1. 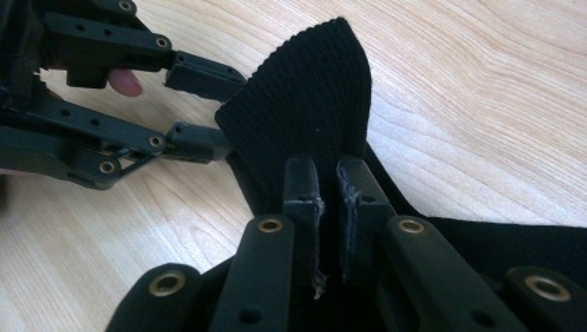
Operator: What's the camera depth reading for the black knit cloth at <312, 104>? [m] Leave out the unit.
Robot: 0.109
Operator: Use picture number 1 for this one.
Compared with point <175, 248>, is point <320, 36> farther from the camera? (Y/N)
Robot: N
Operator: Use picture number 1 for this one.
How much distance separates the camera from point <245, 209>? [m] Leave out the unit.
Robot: 0.166
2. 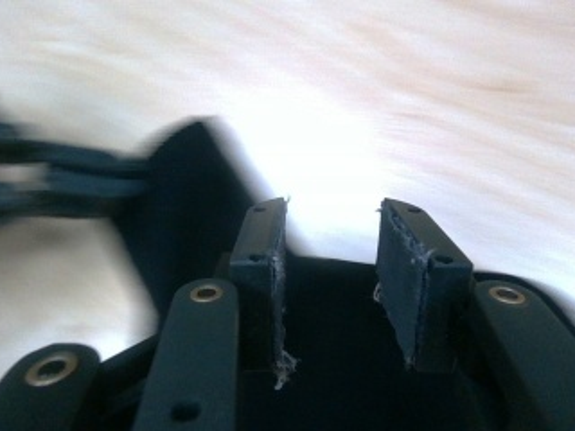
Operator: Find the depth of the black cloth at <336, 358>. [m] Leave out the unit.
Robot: 0.153
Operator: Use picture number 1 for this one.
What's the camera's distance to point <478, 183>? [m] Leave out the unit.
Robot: 0.152
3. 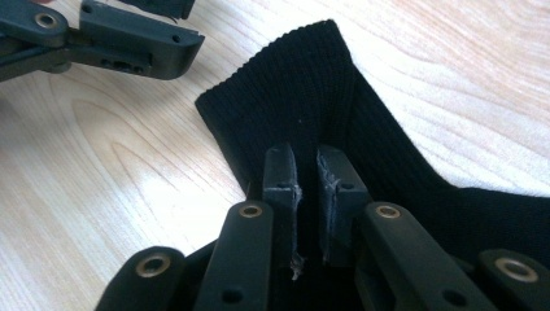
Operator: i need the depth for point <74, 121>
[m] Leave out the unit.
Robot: 0.155
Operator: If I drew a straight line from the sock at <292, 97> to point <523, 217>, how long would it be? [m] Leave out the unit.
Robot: 0.086
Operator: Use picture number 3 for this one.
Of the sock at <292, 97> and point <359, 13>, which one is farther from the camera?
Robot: point <359, 13>
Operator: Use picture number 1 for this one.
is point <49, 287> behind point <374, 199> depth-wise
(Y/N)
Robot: Y
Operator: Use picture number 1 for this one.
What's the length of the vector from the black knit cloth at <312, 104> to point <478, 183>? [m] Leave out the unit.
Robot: 0.102
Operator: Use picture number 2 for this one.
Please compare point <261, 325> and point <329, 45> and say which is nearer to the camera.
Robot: point <261, 325>
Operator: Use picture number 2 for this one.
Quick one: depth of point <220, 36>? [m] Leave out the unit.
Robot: 0.244
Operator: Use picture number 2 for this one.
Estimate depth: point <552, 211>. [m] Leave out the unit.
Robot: 0.170
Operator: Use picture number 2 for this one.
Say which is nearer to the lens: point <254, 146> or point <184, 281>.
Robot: point <184, 281>
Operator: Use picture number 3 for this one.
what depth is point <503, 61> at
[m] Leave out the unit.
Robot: 0.123
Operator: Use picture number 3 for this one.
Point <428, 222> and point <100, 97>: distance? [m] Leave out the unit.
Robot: 0.170
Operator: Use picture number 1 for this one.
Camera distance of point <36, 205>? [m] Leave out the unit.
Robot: 0.187
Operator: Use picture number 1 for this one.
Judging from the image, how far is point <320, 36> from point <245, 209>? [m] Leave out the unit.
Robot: 0.098
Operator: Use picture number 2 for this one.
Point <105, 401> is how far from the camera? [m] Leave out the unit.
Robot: 0.059
